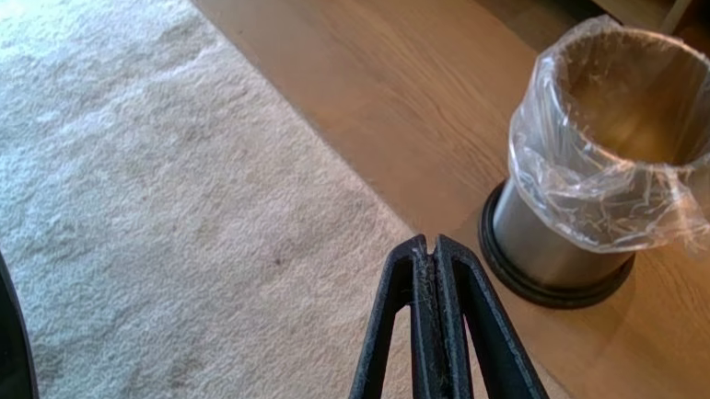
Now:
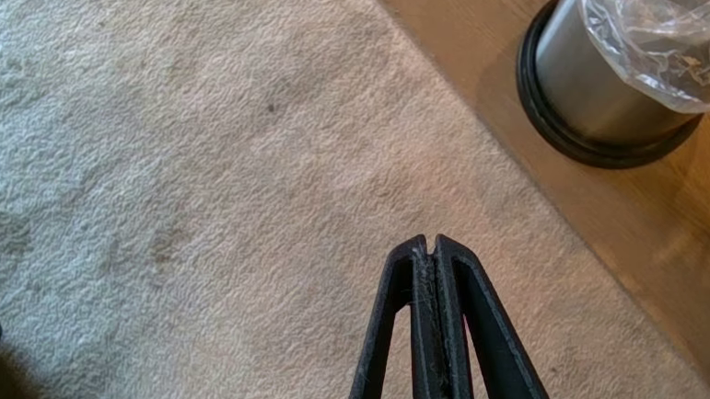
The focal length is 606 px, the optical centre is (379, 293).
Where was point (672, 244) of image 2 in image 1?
[621, 371]
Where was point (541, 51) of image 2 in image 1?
[496, 219]
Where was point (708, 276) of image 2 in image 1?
[656, 398]
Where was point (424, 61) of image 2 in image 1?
[404, 226]
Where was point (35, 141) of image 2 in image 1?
[77, 286]
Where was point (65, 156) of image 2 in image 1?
[102, 299]
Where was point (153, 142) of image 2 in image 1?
[177, 288]
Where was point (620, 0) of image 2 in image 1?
[540, 171]
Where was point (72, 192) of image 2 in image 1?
[104, 328]
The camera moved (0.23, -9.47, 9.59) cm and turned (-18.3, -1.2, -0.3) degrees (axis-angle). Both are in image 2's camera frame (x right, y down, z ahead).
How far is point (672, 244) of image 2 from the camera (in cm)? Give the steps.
Same point in image 1: (621, 371)
Lens distortion: small
With the camera's turn undone = (621, 371) rotated by (18.3, 1.2, 0.3) degrees = (639, 177)
Shift in y = 177 - 244 = -67 px
Pixels from centre = 177 - 293 = -116 px
Depth = (focal length * move down - pixels from centre * move ahead) / shift = (606 * (-9.47) - (-116) * 9.59) / (-67) = (-5738.82 - (-1112.44)) / (-67) = -4626.38 / (-67) = 69.1 cm
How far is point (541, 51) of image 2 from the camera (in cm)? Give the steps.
Same point in image 1: (496, 219)
Lens distortion: small
With the camera's turn undone = (496, 219) rotated by (18.3, 1.2, 0.3) degrees = (522, 7)
Shift in y = 7 - 51 = -44 px
Pixels from centre = 7 - 293 = -286 px
Depth = (focal length * move down - pixels from centre * move ahead) / shift = (606 * (-9.47) - (-286) * 9.59) / (-44) = (-5738.82 - (-2742.74)) / (-44) = -2996.08 / (-44) = 68.1 cm
